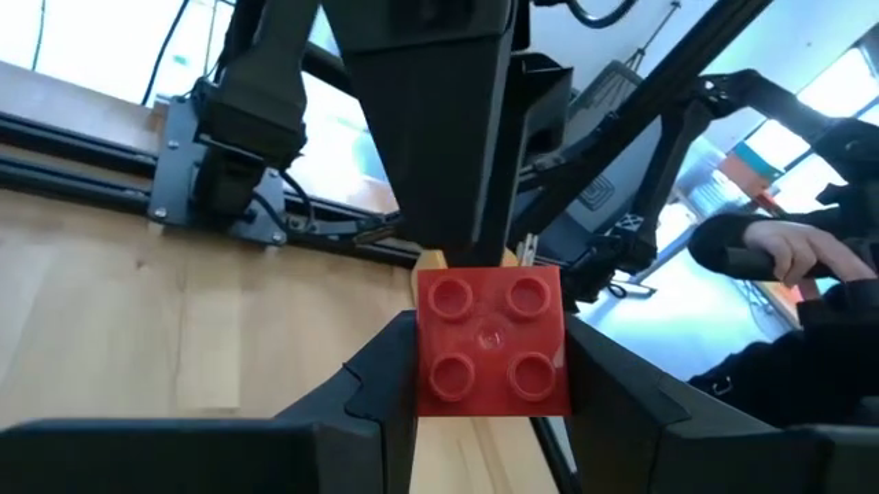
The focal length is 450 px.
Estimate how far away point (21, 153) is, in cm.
39.1
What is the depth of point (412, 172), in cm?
8.9
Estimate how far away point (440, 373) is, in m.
0.094
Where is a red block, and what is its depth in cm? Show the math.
Location: (492, 371)
Edge pixels: (493, 268), (493, 415)
Apparent size = 415 - 268 = 147 px
Actual size ≈ 3.1 cm
Distance from the camera = focal length × actual size / apparent size = 450 × 3.1 / 147 = 9.5 cm
